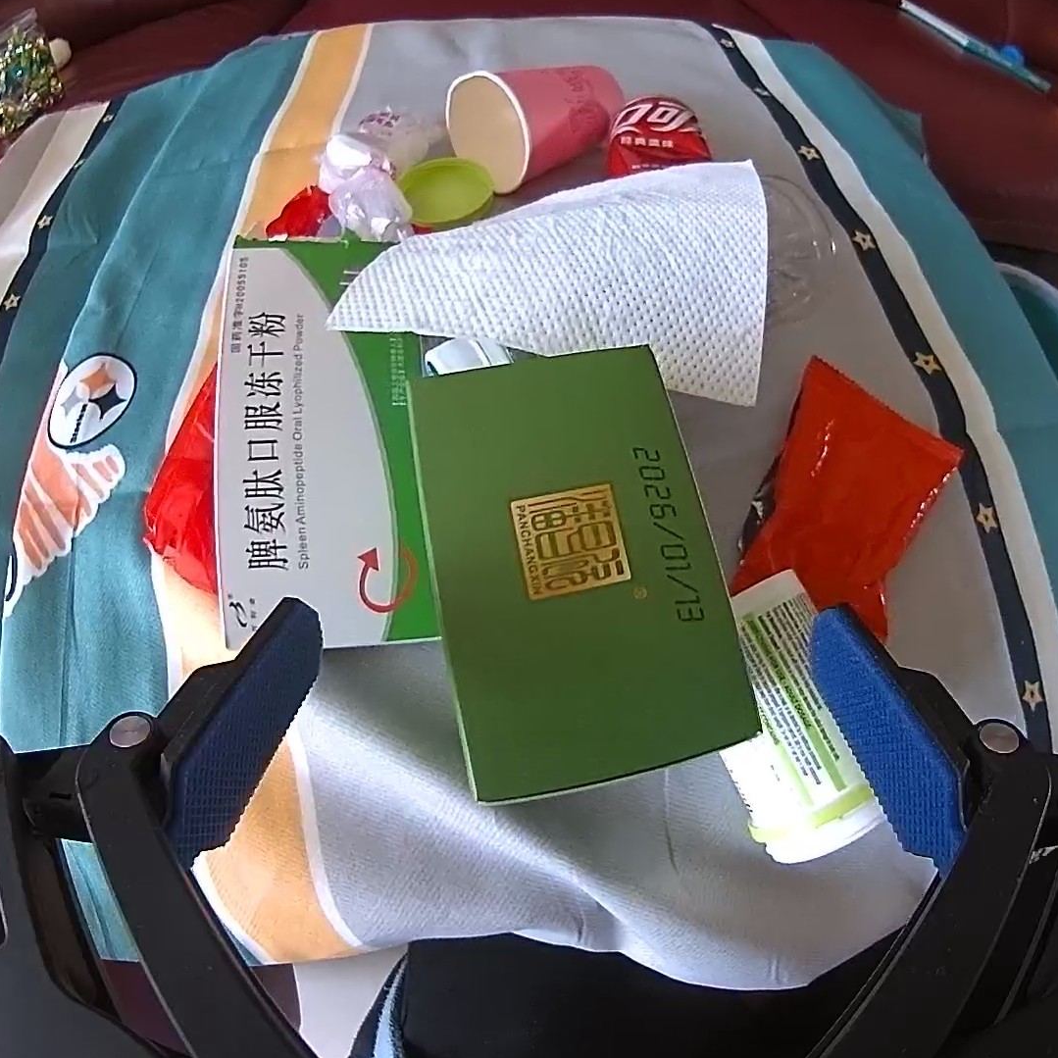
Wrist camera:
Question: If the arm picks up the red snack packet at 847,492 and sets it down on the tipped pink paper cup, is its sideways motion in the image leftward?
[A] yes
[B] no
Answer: A

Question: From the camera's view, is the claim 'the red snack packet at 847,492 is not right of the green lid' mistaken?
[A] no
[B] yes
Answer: B

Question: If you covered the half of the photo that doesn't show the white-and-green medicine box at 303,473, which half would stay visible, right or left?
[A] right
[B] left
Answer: B

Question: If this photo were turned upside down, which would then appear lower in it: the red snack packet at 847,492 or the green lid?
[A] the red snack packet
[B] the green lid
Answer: B

